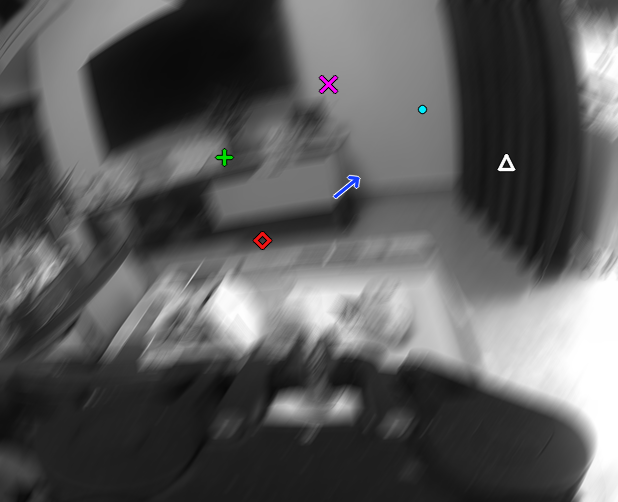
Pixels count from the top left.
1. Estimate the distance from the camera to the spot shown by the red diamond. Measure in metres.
The distance between the lens and the spot shown by the red diamond is 1.45m.
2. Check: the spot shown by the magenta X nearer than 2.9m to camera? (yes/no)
Yes
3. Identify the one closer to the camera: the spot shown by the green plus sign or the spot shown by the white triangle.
Of the spot shown by the green plus sign and the spot shown by the white triangle, the camera is closer to the spot shown by the white triangle.
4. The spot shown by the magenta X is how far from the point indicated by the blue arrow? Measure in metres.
The real-world distance between the point indicated by the blue arrow and the spot shown by the magenta X is approximately 0.58m.
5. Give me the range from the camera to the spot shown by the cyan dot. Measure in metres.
From the lens, the spot shown by the cyan dot is about 1.35m away.
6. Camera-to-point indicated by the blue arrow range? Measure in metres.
From where the picture was taken, the point indicated by the blue arrow is about 1.62m away.
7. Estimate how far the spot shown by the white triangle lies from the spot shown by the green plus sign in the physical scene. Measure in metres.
Taking depth into account, the spot shown by the green plus sign and the spot shown by the white triangle are 1.43m apart.
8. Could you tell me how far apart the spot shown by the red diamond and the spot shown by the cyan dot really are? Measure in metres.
The distance separating the spot shown by the red diamond and the spot shown by the cyan dot is roughly 1.16m.
